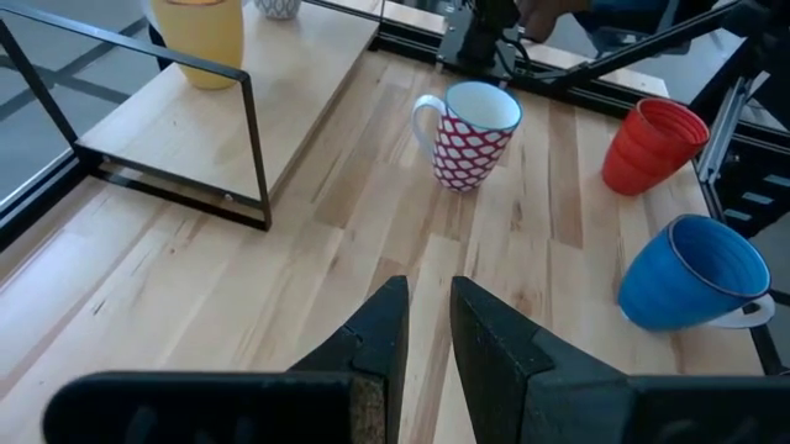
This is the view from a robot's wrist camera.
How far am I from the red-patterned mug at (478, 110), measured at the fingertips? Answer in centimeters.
about 38.2 cm

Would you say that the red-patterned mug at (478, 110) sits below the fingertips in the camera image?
no

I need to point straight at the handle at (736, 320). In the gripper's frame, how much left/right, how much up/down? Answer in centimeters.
right 31.0 cm, down 15.7 cm

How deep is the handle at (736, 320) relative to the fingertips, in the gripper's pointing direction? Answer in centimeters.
about 22.6 cm

